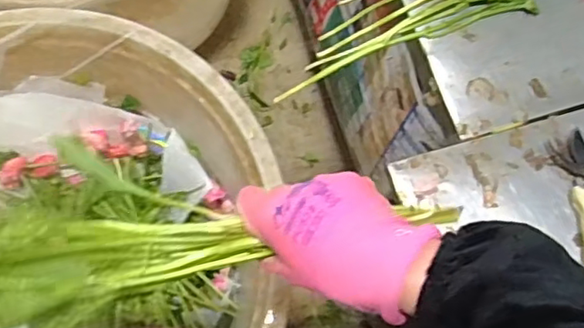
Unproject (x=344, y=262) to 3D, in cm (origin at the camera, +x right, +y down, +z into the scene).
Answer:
(3.2, 5.8, 37.3)

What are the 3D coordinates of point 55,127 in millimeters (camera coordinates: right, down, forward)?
(-431, -70, 1120)

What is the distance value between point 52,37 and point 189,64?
240 mm

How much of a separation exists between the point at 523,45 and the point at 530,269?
0.433m

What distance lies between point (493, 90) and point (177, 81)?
48.6 centimetres

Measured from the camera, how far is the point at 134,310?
1.110m

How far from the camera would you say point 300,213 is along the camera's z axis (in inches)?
15.15

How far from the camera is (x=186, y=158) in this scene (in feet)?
3.791

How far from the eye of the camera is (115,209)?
1.145m

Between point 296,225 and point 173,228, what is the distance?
86mm

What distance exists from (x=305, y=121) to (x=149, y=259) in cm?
113.7

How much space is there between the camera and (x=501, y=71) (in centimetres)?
70.4

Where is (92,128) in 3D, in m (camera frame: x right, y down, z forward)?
(-0.372, -0.070, 1.141)

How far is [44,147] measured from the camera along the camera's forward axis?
1127mm

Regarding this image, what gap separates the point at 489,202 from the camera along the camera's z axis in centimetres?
65.7

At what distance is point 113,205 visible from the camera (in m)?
1.143

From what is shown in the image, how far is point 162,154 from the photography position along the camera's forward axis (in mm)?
1168

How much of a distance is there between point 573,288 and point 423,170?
317 mm
